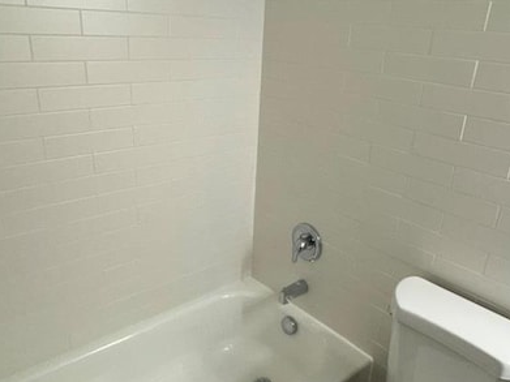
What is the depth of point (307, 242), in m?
1.69
